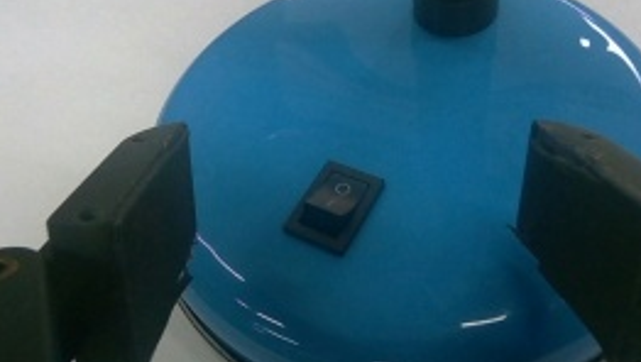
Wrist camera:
1. Would you say the point at [578, 311] or the small black rocker switch @ [333, 204] is farther from the camera?
(a) the point at [578, 311]
(b) the small black rocker switch @ [333, 204]
b
2. Could you estimate how far the point at [426, 196] is from the camera?
(a) 119 mm
(b) 213 mm
(c) 680 mm
(d) 381 mm
a
3. Which has the larger depth value, the point at [255, 275] or the point at [595, 37]?
(a) the point at [595, 37]
(b) the point at [255, 275]
a
4. Find the real distance, not the image one, between the point at [426, 196] and the small black rocker switch @ [333, 204]. Give it in mm.
21 mm.
5. Tell me the distance from the viewpoint to the point at [319, 172].
(a) 127 mm
(b) 61 mm
a
6. What's the depth to the point at [155, 275]?
(a) 80 mm
(b) 8 mm
(c) 17 mm
(d) 37 mm
a
